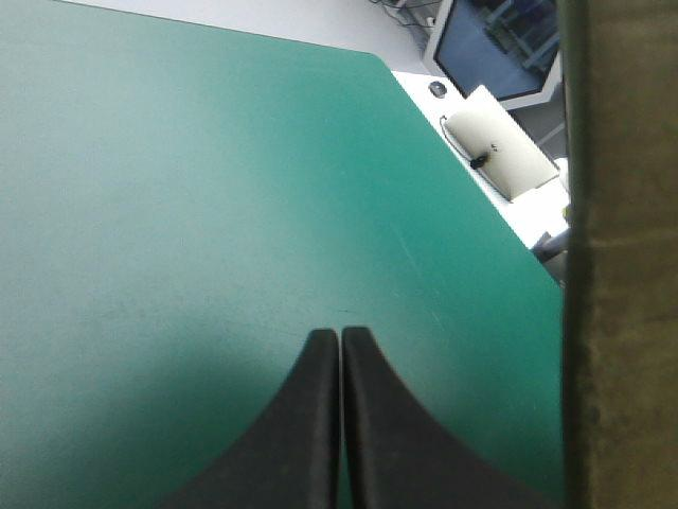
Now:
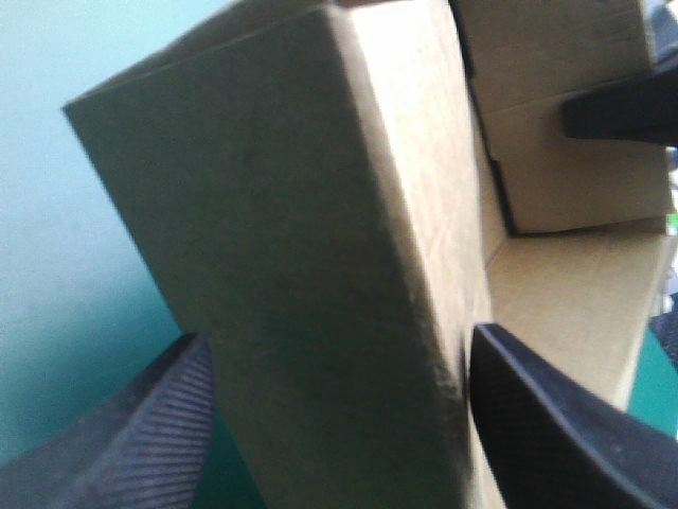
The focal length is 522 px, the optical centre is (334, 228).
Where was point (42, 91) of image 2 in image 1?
[108, 176]
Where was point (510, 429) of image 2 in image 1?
on the gripper
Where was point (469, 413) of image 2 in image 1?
on the gripper
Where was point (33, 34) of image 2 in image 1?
[90, 122]
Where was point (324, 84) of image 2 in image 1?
out of view
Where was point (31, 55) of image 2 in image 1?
[92, 142]
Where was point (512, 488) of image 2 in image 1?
on the gripper
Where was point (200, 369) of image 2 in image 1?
on the gripper
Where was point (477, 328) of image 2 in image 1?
on the gripper
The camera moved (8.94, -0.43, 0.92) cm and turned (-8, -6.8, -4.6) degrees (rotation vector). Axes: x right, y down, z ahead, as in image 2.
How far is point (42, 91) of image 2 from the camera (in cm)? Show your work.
In image 1: (108, 176)
Lens distortion: small
With the camera's turn undone = (108, 176) rotated by (8, 6.8, 4.6) degrees = (181, 89)
Shift in x = 181 - 42 = 139 px
Pixels from centre = 181 - 334 = -153 px
Depth = (focal length * move right - pixels from centre * move ahead) / shift = (522 * 8.94 - (-153) * 0.92) / 139 = (4666.68 - (-140.76)) / 139 = 4807.44 / 139 = 34.6 cm
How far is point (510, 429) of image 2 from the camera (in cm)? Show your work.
In image 1: it moves with the camera, so can't triangulate
Depth by eye ≈ 9.6 cm
